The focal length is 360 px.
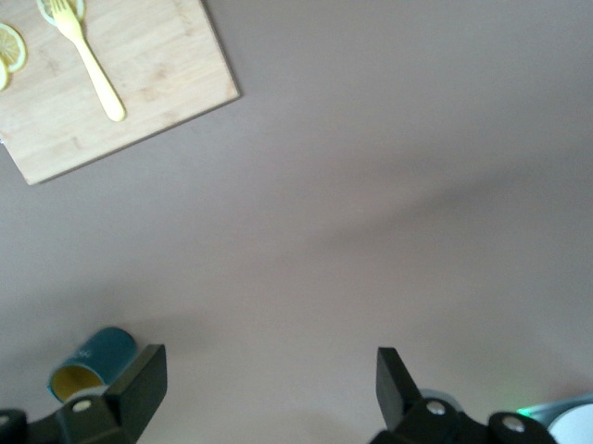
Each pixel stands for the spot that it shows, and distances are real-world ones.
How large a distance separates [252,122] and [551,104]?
0.39 metres

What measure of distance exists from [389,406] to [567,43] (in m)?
0.52

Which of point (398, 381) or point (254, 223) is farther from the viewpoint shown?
point (254, 223)

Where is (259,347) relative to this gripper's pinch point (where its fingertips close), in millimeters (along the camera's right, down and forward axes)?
(-53, 143, 422)

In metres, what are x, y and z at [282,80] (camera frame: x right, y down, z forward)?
(-0.022, -0.188, 0.470)

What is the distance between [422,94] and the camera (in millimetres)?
467

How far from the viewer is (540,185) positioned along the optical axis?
49.2 centimetres

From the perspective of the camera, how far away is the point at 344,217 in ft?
1.70

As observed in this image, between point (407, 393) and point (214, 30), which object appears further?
point (214, 30)

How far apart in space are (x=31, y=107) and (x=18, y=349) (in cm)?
41.3

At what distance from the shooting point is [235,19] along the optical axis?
453mm

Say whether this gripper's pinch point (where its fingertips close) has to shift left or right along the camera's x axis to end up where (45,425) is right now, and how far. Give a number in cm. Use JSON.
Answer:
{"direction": "left", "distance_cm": 6.3}

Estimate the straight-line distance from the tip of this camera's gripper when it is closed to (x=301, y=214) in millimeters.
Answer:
364

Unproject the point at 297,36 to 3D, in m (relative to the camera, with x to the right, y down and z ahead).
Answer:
(-0.001, -0.239, 0.455)

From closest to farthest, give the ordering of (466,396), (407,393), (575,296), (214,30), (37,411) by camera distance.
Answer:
(407,393)
(214,30)
(575,296)
(466,396)
(37,411)

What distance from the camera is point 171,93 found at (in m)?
0.47

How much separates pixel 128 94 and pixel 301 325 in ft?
1.36

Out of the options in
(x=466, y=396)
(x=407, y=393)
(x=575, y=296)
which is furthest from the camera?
(x=466, y=396)

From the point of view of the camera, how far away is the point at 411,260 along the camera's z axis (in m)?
0.53

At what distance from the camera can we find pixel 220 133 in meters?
0.49

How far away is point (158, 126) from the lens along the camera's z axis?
478 millimetres

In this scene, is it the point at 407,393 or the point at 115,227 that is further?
the point at 115,227

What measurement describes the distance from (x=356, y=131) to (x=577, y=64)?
0.29 m

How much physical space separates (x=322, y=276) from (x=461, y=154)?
0.858ft

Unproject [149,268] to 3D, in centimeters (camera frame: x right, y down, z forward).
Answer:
(-23.2, 7.0, 55.6)

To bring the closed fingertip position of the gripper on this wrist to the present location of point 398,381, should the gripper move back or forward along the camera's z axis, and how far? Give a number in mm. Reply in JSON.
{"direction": "back", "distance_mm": 45}

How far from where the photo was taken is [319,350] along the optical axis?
22.92 inches
